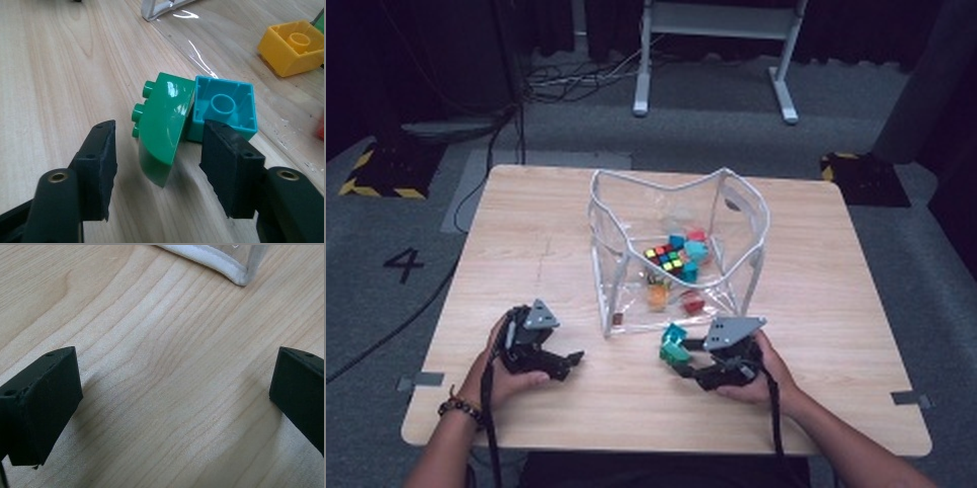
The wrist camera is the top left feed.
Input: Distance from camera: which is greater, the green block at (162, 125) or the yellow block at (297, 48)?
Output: the yellow block
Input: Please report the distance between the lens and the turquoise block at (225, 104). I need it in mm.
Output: The depth is 119 millimetres.
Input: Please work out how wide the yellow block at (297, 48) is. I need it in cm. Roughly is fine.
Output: Looks like 4 centimetres.
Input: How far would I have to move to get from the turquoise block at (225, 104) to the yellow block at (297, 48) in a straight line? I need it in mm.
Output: About 73 millimetres apart.
